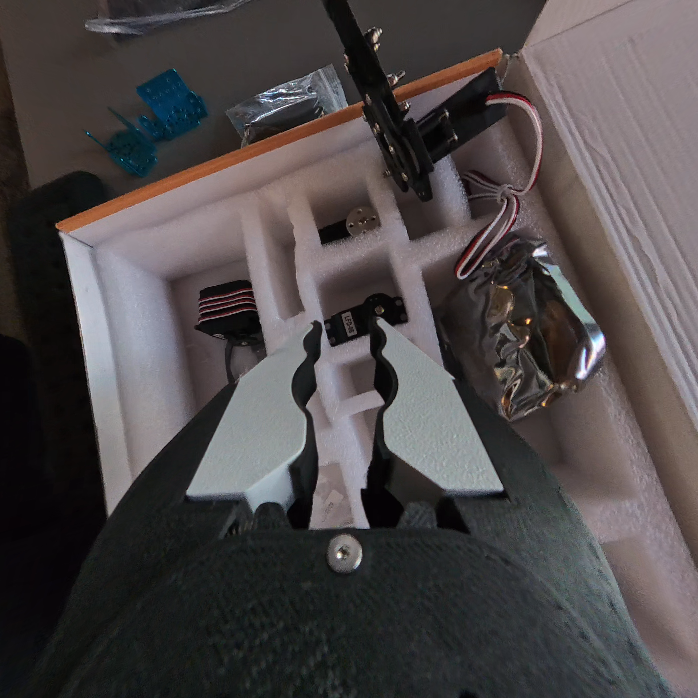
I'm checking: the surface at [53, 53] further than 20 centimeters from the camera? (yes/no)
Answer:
yes
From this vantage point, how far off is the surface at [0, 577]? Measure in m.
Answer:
0.213 meters
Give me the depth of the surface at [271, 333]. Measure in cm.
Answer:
18.2 centimeters
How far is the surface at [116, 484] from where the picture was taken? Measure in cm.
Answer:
16.9 centimeters
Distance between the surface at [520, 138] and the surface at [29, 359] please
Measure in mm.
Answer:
419 millimeters
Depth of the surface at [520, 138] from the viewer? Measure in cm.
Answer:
16.6 centimeters
